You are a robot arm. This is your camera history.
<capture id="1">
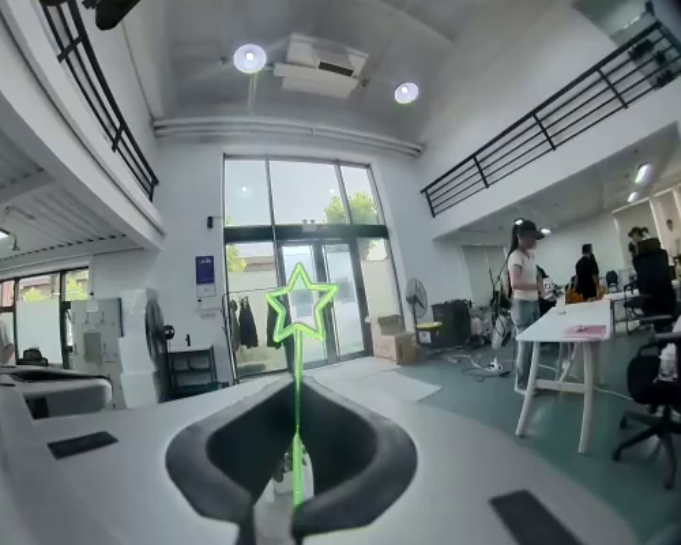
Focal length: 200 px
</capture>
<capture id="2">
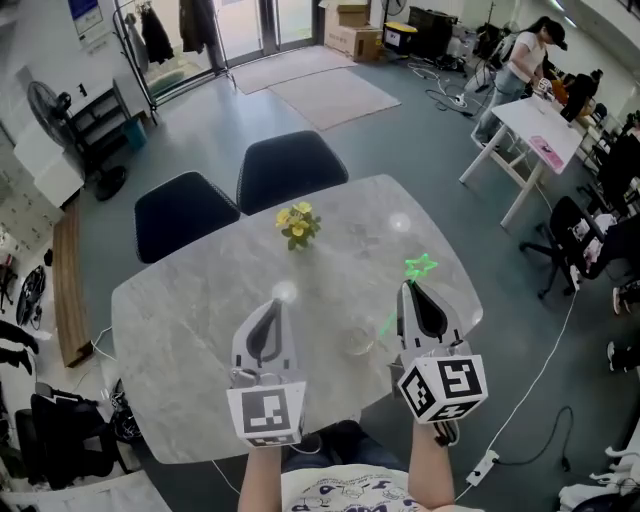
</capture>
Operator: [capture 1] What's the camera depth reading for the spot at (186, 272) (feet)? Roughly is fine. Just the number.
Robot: 8
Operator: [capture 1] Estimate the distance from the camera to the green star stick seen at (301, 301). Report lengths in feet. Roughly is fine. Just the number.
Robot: 12
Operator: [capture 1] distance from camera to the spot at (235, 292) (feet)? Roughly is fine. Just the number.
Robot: 10
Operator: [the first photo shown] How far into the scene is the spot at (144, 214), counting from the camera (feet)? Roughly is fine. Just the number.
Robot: 6
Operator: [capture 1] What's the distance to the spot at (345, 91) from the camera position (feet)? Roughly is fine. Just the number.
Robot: 11
